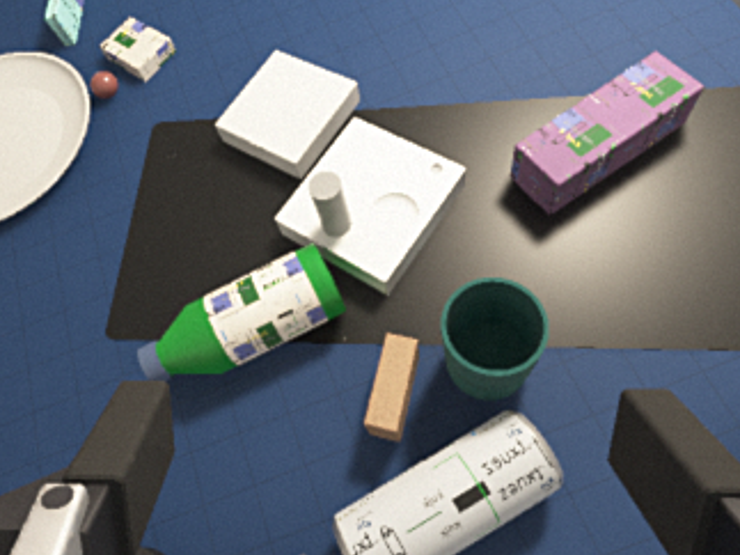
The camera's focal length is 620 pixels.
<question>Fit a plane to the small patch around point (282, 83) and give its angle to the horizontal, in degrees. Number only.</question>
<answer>0</answer>
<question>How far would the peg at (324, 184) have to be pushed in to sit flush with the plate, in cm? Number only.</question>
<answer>5.6</answer>
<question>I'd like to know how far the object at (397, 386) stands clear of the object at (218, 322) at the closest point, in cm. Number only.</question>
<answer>3.7</answer>
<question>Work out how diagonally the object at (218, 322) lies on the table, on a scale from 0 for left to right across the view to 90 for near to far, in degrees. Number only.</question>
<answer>26</answer>
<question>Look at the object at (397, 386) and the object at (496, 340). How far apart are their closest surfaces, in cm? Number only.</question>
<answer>1.7</answer>
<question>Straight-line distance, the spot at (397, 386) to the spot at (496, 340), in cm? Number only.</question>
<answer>8.3</answer>
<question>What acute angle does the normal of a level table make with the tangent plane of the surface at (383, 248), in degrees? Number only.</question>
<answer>90</answer>
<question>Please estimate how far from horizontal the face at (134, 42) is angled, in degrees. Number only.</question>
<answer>0</answer>
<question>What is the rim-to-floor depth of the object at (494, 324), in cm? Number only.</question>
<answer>6.7</answer>
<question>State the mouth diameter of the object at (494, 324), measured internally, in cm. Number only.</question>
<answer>5.6</answer>
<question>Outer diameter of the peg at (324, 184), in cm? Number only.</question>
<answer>2.4</answer>
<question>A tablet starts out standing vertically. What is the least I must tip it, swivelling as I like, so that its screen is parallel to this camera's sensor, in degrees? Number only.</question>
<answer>65</answer>
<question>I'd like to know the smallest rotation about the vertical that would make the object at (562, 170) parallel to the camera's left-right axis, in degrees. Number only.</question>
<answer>35</answer>
